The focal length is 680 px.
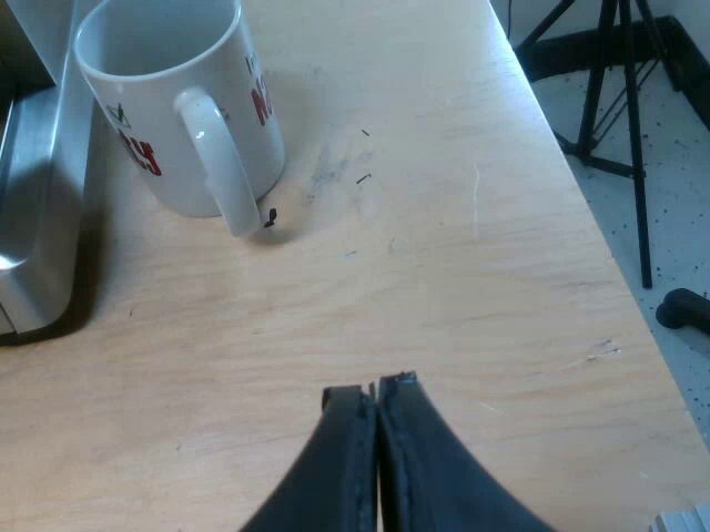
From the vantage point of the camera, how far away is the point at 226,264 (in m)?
0.36

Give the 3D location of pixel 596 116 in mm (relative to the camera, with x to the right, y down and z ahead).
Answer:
(446, -312, 1316)

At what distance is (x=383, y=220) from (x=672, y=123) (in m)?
1.17

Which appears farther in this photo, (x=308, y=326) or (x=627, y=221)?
(x=627, y=221)

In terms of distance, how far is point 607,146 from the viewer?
4.258 ft

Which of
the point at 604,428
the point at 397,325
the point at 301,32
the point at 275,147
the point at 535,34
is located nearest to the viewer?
the point at 604,428

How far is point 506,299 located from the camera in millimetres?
325

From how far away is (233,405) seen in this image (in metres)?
0.31

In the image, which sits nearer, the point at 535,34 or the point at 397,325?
the point at 397,325

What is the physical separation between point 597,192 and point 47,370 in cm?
110.1

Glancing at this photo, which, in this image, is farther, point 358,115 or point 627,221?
point 627,221

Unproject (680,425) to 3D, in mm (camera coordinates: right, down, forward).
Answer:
(129, 60, 280)

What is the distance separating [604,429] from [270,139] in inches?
8.69

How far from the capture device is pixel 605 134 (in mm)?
1303

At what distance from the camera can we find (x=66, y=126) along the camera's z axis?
368 millimetres

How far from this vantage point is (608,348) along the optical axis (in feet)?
0.99

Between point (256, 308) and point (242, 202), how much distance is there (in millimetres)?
56

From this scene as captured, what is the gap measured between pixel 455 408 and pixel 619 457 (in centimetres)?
6.8

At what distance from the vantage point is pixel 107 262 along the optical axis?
370 millimetres

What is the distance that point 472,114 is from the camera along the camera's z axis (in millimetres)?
403

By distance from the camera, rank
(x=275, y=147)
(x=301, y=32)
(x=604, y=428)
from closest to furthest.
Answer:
(x=604, y=428), (x=275, y=147), (x=301, y=32)

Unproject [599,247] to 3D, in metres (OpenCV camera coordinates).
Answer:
(0.116, -0.015, 0.336)

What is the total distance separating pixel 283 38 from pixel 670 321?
0.85m
